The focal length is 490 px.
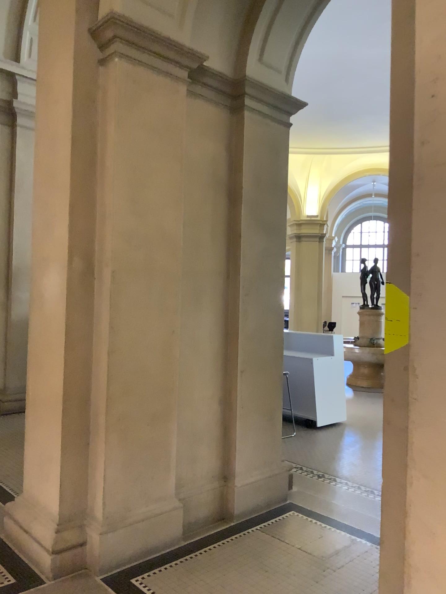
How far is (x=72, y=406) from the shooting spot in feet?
9.79

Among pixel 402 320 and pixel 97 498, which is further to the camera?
pixel 97 498

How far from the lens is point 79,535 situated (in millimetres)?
2875

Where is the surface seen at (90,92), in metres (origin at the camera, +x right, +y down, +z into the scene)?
(-0.79, -1.19, 2.97)

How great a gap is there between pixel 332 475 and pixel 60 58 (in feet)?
13.0

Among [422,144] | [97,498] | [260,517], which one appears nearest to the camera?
[422,144]

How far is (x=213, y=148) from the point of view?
3.65m

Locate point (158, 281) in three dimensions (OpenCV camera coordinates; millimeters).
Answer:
(-407, -62, 3139)

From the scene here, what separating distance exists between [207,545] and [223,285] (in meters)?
1.76

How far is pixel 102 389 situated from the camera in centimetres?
296

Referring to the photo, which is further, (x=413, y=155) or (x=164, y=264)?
(x=164, y=264)

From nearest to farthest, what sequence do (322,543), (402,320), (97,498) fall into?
(402,320)
(97,498)
(322,543)

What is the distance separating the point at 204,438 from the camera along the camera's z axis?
11.6ft

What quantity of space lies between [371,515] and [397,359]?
106 inches

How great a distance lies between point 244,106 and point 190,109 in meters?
0.50

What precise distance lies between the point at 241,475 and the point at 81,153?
2524 millimetres

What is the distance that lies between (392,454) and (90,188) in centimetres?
230

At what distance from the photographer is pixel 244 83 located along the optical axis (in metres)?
3.70

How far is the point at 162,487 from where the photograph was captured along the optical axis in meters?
3.14

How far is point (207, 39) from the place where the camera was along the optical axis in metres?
3.49

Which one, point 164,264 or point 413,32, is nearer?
point 413,32

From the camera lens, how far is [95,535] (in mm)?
2846

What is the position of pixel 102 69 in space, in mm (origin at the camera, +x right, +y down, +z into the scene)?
(-708, -1307, 2924)
